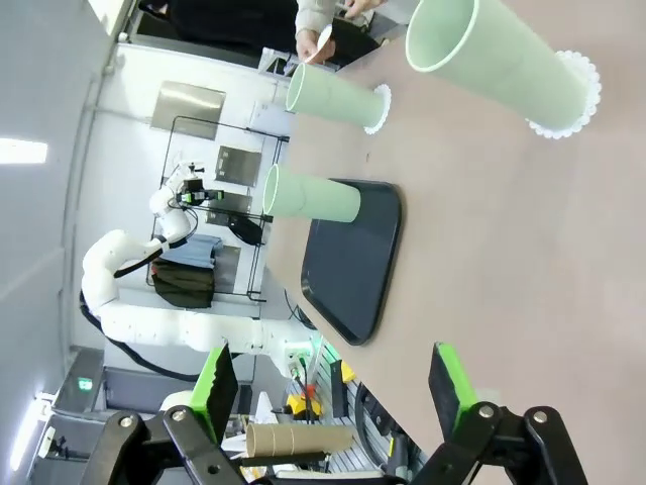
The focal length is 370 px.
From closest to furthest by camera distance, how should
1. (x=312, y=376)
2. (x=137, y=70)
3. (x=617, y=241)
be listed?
(x=617, y=241), (x=312, y=376), (x=137, y=70)

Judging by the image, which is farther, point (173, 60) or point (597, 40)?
point (173, 60)

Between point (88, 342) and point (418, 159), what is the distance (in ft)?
15.985

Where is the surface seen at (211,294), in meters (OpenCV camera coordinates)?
(-1.346, 0.504, 4.184)

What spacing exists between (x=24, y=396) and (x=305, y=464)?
134.08 inches

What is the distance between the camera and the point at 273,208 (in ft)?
1.915

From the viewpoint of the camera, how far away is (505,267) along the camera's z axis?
1.099 feet

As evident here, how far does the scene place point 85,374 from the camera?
3623 mm

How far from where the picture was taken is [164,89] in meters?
3.706

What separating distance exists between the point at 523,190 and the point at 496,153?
6.1 centimetres

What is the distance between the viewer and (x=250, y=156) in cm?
423.3

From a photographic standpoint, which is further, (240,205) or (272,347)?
(240,205)

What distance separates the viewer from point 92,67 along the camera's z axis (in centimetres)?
298.7

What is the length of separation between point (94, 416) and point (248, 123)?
377.9cm

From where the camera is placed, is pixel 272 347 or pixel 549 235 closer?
pixel 549 235

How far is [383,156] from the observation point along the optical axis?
59.2 centimetres

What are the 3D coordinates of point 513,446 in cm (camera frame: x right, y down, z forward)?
(5.6, 5.7, 8.7)

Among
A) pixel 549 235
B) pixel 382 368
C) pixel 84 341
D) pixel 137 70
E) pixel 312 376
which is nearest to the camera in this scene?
pixel 549 235

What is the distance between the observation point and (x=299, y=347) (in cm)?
105.6

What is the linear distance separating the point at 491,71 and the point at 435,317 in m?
0.291

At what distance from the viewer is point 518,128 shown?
1.087 feet

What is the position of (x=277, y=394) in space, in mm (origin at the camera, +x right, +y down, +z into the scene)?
(-538, 1610, 3898)
